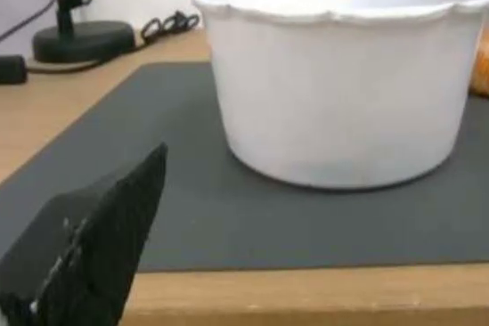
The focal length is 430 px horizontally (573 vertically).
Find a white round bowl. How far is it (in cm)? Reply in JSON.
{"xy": [343, 69], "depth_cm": 26.7}
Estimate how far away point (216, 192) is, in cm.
30.9
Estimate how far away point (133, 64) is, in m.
0.633
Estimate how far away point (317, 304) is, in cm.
22.2
